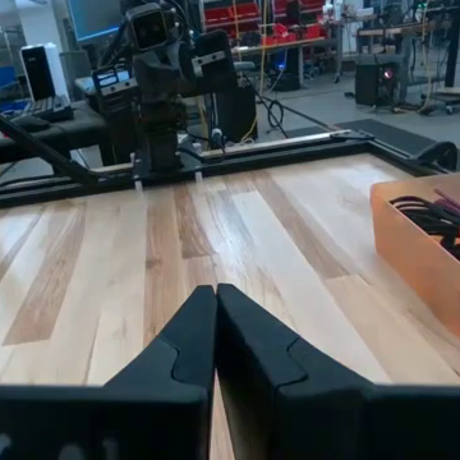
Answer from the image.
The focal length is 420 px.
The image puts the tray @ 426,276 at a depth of 33.9 cm.
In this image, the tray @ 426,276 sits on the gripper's right.
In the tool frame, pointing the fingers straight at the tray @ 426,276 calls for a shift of 19.6 cm to the right and 9.9 cm down.
